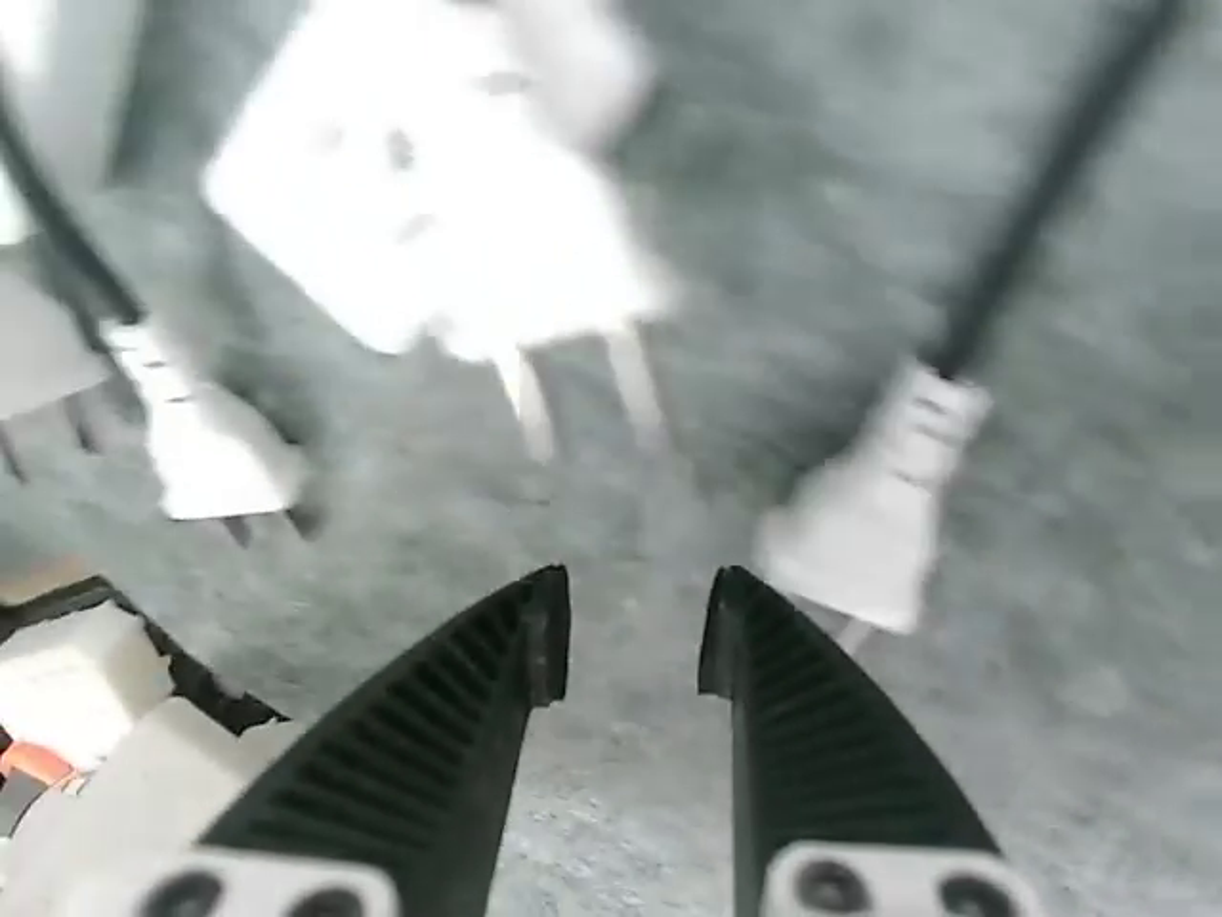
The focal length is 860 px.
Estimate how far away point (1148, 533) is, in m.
0.128
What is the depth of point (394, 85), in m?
0.094
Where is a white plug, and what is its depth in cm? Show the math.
Location: (850, 549)
Endpoints: (829, 608), (911, 362)
Span in pixels = √((911 - 829)² + (608 - 362)²) = 259 px
Physical span ≈ 3.9 cm
Depth = focal length × physical span / span in pixels = 860 × 3.9 / 259 = 12.9 cm
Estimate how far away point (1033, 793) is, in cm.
16.4
